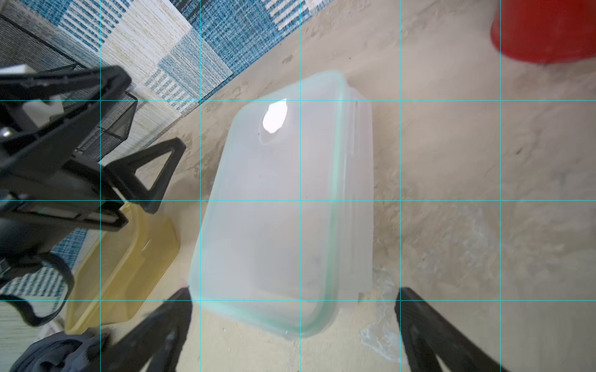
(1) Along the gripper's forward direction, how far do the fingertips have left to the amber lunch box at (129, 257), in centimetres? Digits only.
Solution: 14
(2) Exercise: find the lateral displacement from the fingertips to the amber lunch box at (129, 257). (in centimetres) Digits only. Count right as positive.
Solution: -22
